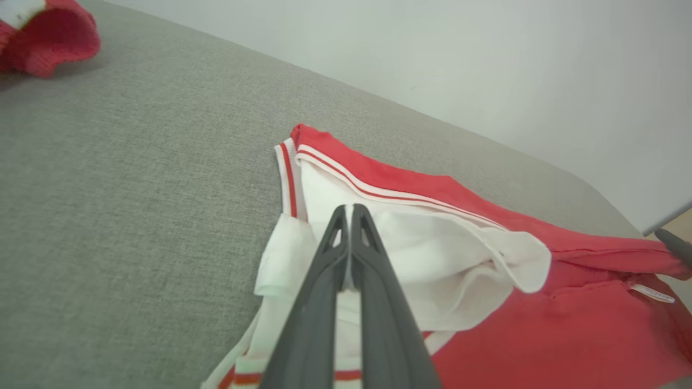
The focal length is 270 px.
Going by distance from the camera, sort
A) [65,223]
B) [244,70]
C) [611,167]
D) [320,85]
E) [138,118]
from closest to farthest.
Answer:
1. [65,223]
2. [138,118]
3. [244,70]
4. [320,85]
5. [611,167]

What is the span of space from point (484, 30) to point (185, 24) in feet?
1.822

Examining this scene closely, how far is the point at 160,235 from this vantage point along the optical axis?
0.130 metres

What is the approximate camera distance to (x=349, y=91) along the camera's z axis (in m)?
0.354

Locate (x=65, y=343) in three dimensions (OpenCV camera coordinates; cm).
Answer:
(-10.6, 5.3, 9.4)

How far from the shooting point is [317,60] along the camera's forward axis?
508 millimetres

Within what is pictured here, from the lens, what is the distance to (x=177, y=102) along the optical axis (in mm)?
195

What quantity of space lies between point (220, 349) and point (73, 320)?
0.058 metres

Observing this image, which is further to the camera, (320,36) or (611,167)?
(611,167)

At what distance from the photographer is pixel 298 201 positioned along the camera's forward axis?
0.168 metres

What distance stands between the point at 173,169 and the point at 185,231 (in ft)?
0.146

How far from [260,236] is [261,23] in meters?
0.473

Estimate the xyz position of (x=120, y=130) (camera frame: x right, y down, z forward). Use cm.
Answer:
(-13.9, -4.7, 15.9)

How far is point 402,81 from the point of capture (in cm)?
55.2

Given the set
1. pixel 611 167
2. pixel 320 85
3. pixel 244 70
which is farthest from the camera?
pixel 611 167

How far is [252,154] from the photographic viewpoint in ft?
0.615

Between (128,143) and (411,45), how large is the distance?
517 mm

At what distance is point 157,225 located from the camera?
0.133 meters

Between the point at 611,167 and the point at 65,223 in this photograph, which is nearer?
the point at 65,223

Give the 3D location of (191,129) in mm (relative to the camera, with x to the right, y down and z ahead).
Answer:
(-107, -54, 181)

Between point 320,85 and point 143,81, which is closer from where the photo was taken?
point 143,81

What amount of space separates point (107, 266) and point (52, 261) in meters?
0.021

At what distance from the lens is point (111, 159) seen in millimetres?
145
